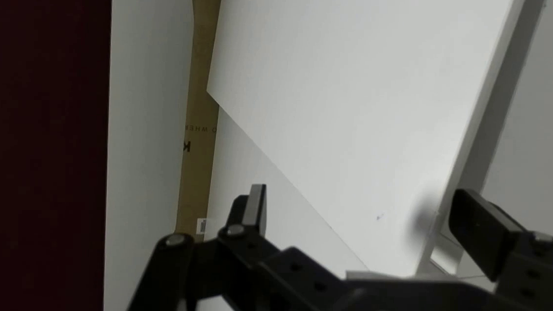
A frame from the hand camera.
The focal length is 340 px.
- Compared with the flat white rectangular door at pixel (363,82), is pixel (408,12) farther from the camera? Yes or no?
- No
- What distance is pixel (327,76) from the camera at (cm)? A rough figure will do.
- Measured from the camera, pixel (327,76) is 27 centimetres away.
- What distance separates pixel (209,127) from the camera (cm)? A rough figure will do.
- Relative to the camera, pixel (209,127) sits at a depth of 90 centimetres.
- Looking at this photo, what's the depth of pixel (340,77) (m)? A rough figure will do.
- Looking through the camera, pixel (340,77) is about 0.25 metres away.
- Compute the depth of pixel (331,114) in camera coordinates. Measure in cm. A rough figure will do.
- The camera sees pixel (331,114) at a depth of 25 centimetres.
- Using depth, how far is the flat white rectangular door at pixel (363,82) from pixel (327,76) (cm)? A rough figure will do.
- The vector from the flat white rectangular door at pixel (363,82) to pixel (327,76) has a length of 5 centimetres.
